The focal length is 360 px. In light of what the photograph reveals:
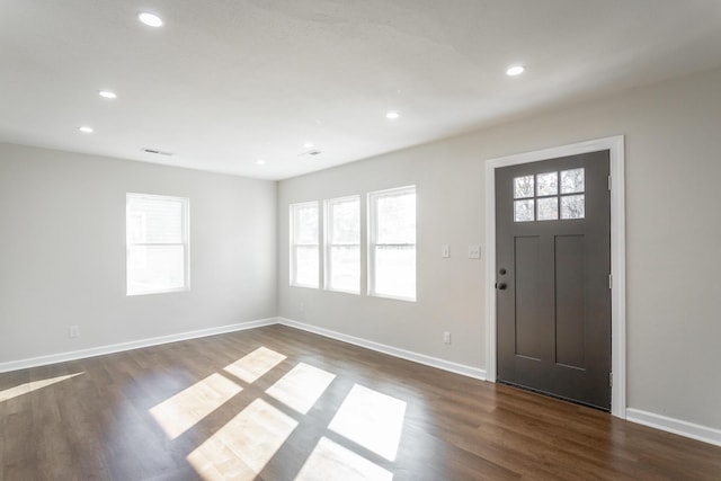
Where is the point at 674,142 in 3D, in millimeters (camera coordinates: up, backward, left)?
(721, -2668, -2309)

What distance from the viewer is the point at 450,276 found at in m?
4.00

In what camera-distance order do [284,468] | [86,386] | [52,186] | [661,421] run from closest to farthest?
[284,468] → [661,421] → [86,386] → [52,186]

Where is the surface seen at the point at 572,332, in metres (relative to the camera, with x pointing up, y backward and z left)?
(-0.80, -3.12, -1.83)

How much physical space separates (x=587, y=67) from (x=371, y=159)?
9.29ft

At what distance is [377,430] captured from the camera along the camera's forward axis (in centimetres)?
268

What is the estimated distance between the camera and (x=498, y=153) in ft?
11.9

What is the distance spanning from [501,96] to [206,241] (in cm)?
467

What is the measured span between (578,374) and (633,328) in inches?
23.3

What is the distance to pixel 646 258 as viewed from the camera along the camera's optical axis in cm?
278

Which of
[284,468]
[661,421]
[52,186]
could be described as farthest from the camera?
[52,186]

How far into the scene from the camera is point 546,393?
10.7ft

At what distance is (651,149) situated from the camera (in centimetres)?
276

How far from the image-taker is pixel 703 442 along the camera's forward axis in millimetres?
2486

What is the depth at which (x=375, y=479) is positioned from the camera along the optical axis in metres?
2.12

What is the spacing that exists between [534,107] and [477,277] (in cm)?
169

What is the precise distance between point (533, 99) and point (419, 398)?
8.99ft

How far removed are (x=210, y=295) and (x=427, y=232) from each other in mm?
3620

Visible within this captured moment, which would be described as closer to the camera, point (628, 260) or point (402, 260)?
point (628, 260)

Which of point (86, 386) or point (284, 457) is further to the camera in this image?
point (86, 386)

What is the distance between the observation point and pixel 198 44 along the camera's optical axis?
2.15 metres

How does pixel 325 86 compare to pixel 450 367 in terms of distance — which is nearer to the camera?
pixel 325 86

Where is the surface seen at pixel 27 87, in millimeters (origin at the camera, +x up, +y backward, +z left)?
(1138, -2693, 2473)
